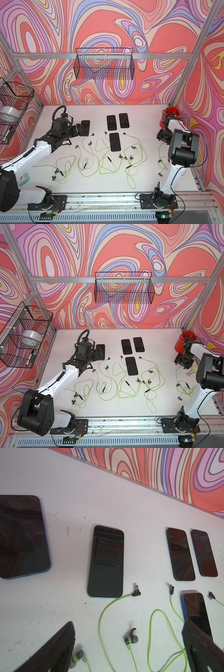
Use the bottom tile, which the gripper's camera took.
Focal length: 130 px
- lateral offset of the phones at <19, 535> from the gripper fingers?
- left by 190 mm
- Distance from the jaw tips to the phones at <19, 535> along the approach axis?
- 150 mm
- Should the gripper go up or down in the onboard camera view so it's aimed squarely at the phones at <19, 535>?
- up
